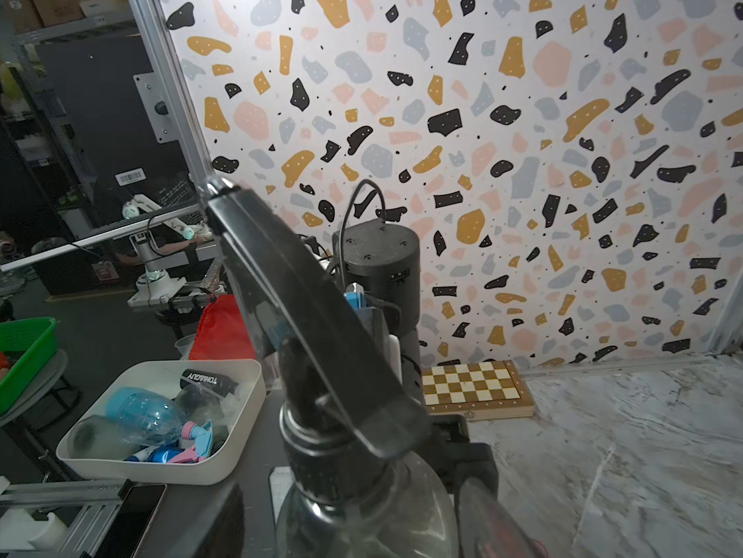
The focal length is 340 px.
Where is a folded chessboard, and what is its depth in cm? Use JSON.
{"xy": [473, 389], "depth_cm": 69.1}
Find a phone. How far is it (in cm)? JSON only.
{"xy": [119, 534], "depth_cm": 57.3}
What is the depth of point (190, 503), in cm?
60.4
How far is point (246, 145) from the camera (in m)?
0.612
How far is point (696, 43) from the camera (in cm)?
51.4
